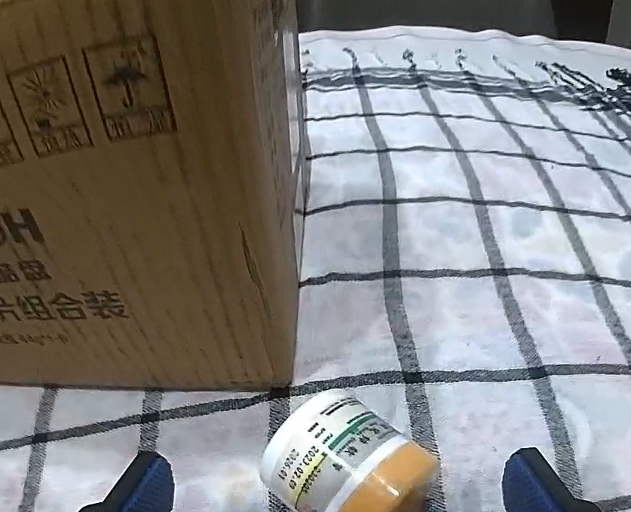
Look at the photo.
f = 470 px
The distance from the camera to the spot at pixel (570,259) is 0.214 m.
The distance from the camera to the spot at pixel (280,219) comes out to 0.142 m.
The distance from the spot at pixel (407,382) to the spot at pixel (308,216) is 0.112 m.
distance from the spot at pixel (479,501) to the spot at pixel (562,1) is roughly 3.253 m
